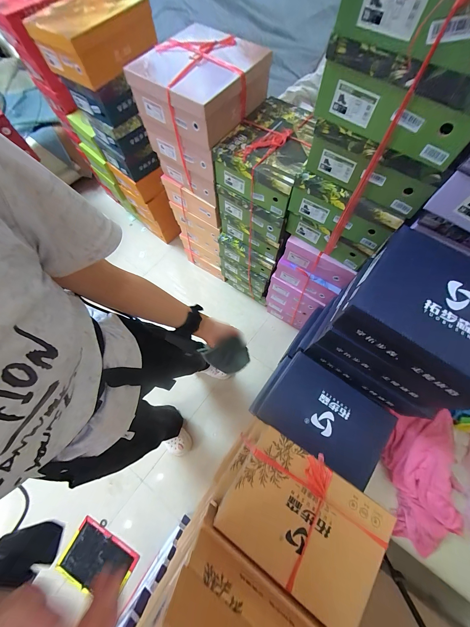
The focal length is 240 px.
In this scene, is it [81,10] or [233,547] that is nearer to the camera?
[233,547]

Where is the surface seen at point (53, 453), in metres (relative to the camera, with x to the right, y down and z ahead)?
(-0.208, 0.160, 0.271)

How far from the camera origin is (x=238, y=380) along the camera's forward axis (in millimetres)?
1272

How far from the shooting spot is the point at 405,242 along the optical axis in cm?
49.5

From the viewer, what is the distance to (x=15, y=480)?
9.34 inches

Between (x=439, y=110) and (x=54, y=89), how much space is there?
1490 mm

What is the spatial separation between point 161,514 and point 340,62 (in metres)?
1.55

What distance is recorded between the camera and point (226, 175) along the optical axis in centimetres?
76.6

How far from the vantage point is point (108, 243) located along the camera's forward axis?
0.25 metres

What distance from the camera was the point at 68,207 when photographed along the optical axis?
0.685 ft

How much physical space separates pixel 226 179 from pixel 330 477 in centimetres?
87.1

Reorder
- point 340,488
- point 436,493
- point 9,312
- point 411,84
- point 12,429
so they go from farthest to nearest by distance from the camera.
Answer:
point 436,493
point 340,488
point 411,84
point 12,429
point 9,312

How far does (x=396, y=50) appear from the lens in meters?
0.34

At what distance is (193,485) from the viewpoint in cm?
113.5

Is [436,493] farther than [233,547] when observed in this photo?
Yes

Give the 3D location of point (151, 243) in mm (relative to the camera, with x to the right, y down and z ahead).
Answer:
(-615, -519, 1749)

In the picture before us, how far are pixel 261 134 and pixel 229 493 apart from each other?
97.6cm

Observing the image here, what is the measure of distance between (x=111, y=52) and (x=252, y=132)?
0.52m

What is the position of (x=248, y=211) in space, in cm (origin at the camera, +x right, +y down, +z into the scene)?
(4.6, -35.8, 82.9)

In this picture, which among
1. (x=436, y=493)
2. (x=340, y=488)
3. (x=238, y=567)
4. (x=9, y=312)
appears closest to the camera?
(x=9, y=312)

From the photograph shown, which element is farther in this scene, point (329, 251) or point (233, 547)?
point (329, 251)

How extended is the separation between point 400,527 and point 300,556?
19.09 inches

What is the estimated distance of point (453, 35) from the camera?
30.4 centimetres
